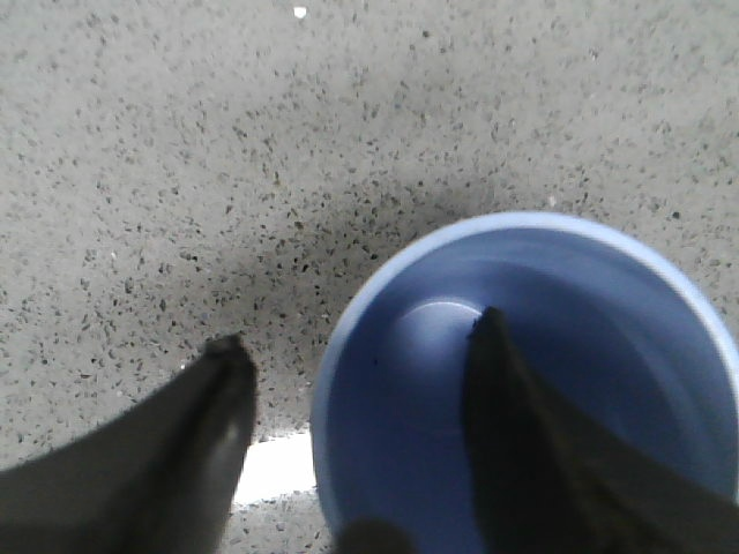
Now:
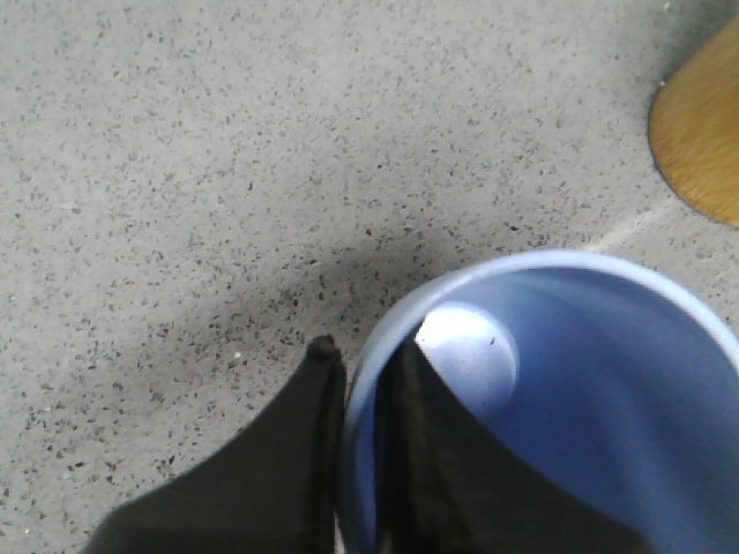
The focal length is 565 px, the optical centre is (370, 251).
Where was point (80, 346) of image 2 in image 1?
[568, 193]
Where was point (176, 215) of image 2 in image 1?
[691, 89]
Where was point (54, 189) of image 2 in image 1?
[574, 24]
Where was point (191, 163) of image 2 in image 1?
[718, 39]
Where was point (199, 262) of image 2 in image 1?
[704, 146]
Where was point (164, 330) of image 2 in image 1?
[655, 205]
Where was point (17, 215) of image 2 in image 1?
[532, 39]
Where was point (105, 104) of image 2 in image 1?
out of view
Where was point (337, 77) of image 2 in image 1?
out of view
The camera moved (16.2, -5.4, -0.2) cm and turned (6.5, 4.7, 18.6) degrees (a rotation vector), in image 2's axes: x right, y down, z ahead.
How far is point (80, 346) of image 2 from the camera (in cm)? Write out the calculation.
Same point in image 1: (568, 193)
Lens distortion: small
Without the rotation = (568, 193) rotated by (-6.5, -4.7, -18.6) degrees = (499, 206)
Parallax in x = 499 − 80 = 419 px
Pixels from centre = 499 − 370 = 129 px
Depth = (focal length × move right − pixels from centre × move ahead) / parallax = (565 × 16.2 − 129 × (-0.2)) / 419 = (9153 − (-25.8)) / 419 = 9178.8 / 419 = 21.9 cm
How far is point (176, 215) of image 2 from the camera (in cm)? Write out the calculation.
Same point in image 1: (691, 89)
Lens distortion: small
Without the rotation = (691, 89) rotated by (-6.5, -4.7, -18.6) degrees = (571, 81)
Parallax in x = 571 − 176 = 395 px
Pixels from centre = 571 − 370 = 201 px
Depth = (focal length × move right − pixels from centre × move ahead) / parallax = (565 × 16.2 − 201 × (-0.2)) / 395 = (9153 − (-40.2)) / 395 = 9193.2 / 395 = 23.3 cm
